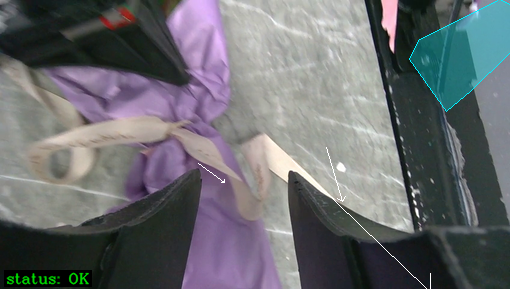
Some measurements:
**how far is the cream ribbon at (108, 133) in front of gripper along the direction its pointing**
Looks like 5.6 centimetres.

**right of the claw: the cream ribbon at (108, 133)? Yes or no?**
no

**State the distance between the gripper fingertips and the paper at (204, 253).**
Distance is 12.0 centimetres.

